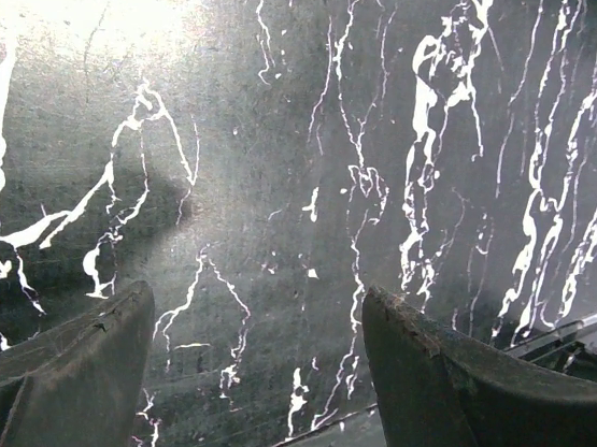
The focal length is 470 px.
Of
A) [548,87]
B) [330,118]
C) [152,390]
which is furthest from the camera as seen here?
[548,87]

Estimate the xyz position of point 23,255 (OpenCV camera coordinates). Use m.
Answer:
(-0.090, 0.010, 0.145)

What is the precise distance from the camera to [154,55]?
0.157 metres

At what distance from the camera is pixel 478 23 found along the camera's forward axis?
0.262 metres

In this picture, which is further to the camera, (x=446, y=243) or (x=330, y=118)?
(x=446, y=243)

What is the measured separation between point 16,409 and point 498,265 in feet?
1.105

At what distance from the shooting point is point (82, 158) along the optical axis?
0.150 m

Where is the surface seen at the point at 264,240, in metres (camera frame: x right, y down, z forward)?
(-0.016, 0.007, 0.206)

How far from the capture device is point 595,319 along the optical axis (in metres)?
0.508

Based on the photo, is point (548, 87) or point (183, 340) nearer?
point (183, 340)

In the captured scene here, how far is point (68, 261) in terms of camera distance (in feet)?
0.507

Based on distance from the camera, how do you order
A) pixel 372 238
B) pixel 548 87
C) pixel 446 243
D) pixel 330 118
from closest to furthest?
pixel 330 118 < pixel 372 238 < pixel 446 243 < pixel 548 87

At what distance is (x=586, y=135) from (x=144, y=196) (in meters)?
0.357

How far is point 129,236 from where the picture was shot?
0.167m

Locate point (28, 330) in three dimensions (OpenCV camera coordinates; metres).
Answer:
(-0.093, 0.037, 0.151)

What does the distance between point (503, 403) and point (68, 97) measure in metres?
0.143

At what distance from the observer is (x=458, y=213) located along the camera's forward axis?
0.971ft

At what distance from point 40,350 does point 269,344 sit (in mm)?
147

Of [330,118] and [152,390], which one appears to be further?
[330,118]

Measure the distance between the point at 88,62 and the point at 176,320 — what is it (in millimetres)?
102

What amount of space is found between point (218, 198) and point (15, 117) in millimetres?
77

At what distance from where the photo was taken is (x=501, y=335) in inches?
14.90

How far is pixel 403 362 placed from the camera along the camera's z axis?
108mm
